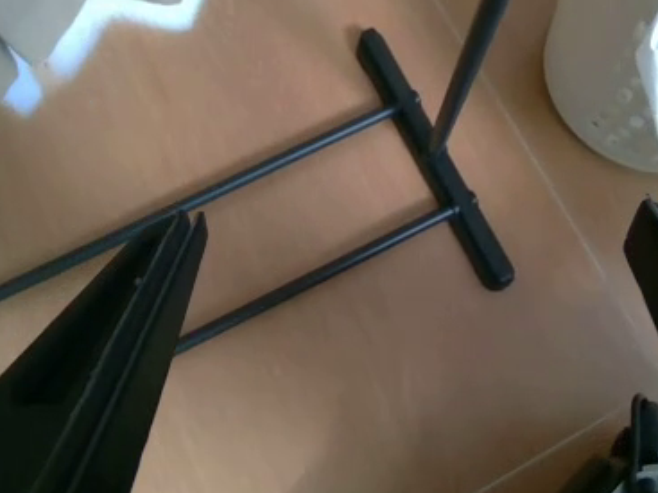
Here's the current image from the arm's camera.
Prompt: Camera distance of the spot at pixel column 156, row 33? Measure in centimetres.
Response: ~87.8 cm

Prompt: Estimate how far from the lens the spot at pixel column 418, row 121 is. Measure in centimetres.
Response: ~80.1 cm

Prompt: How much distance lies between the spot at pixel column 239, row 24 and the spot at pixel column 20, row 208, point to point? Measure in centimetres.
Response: ~40.0 cm

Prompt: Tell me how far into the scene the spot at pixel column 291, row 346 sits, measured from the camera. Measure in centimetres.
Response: ~77.1 cm

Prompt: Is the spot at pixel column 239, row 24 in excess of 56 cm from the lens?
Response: yes

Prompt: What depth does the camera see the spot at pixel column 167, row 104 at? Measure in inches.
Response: ~33.5 in

